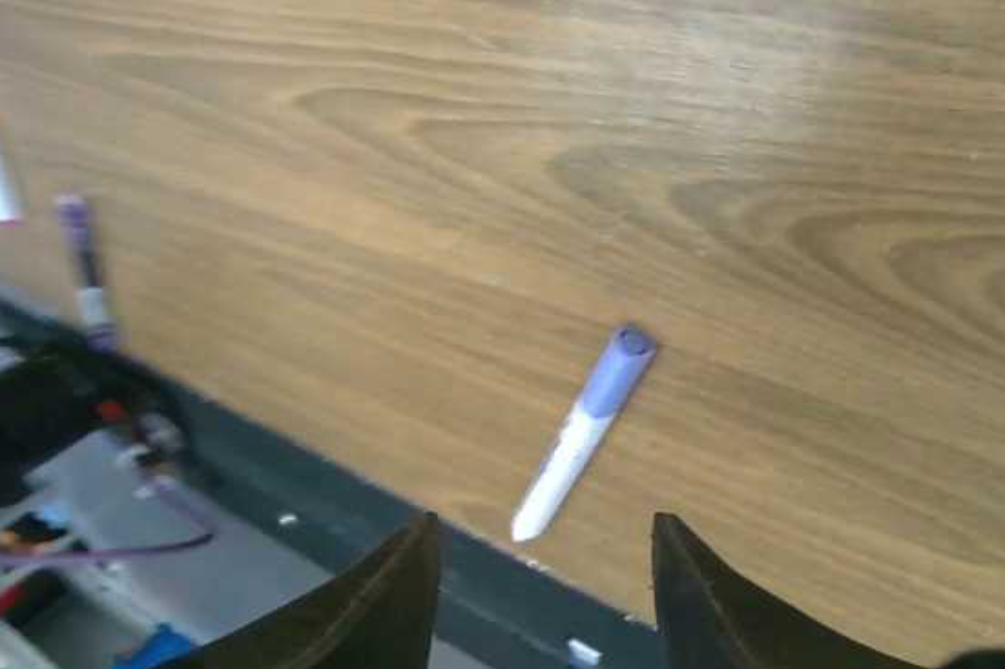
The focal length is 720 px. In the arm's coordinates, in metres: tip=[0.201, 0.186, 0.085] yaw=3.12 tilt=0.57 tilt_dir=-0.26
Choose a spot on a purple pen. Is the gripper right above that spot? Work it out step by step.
Purple pen: at (632, 349)
Where the gripper would land: (696, 347)
Gap right in the picture ≈ -0.017 m
Gap up in the picture ≈ -0.002 m
Picture right, in the arm's axes = (cos(yaw), sin(yaw)) = (cos(3.12), sin(3.12)) = (-1.000, 0.022)
Picture up, in the arm's axes = (-sin(yaw), cos(yaw)) = (-0.022, -1.000)
Move = gap right · picture right + gap up · picture up = -0.017 · (-1.000, 0.022) + (-0.002) · (-0.022, -1.000) = (0.017, 0.002) m
Target = tip + move = (0.201, 0.186) + (0.017, 0.002) = (0.218, 0.188) m
Distance to move = √(0.017² + 0.002²) = 0.017 m
Lined up (within 0.02 m)? 0.017 < 0.02, so yes
